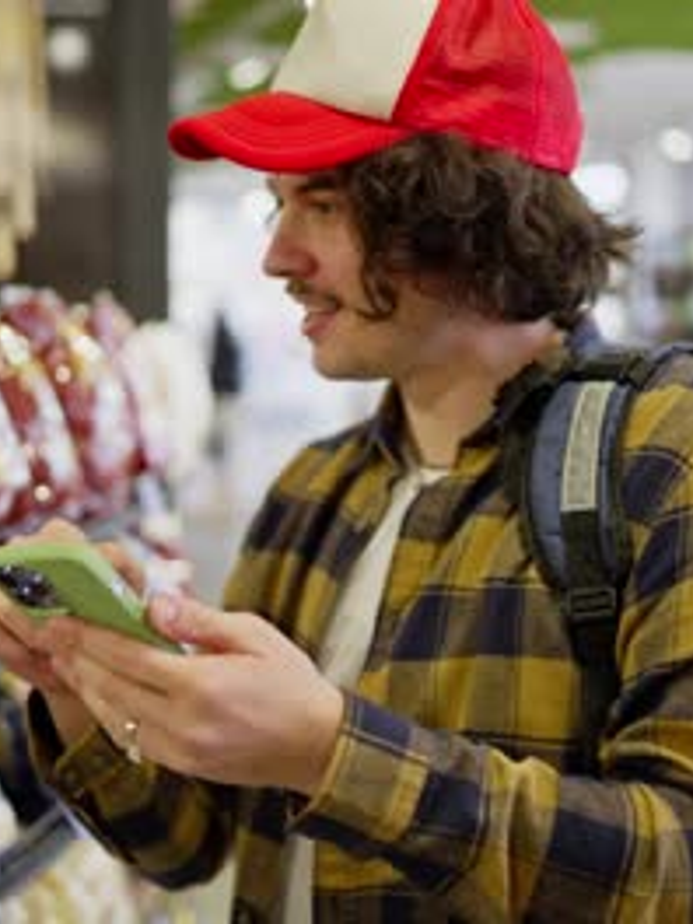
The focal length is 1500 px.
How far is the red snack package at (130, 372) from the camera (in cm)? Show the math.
Edges: (98, 292), (165, 479)
Real size ≈ 35.5 cm
Apparent size = √((165 - 98)² + (479 - 292)²) = 199 px
Depth = focal length · real size / apparent size = 1500 · 35.5 / 199 = 267.6 cm
